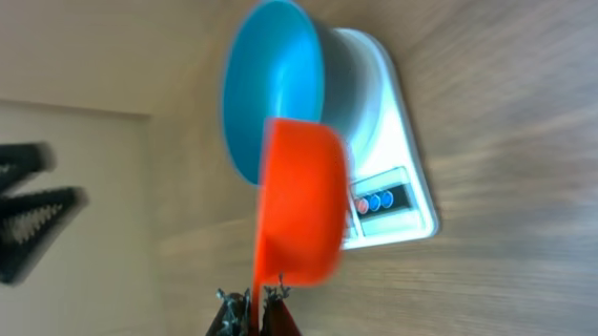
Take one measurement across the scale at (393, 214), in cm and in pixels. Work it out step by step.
Actual size ~ 17.3 cm
Opposite edges: (383, 47), (390, 243)
Apparent size = sqrt((390 - 383)**2 + (243 - 47)**2) = 196 px
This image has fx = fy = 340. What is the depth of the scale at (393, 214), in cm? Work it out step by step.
Depth = focal length * actual size / apparent size = 340 * 17.3 / 196 = 30.0 cm
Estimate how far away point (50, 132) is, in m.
0.860
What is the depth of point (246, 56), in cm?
35.7
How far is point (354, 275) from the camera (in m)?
0.358
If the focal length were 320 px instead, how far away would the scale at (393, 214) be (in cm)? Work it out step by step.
Depth = focal length * actual size / apparent size = 320 * 17.3 / 196 = 28.2 cm
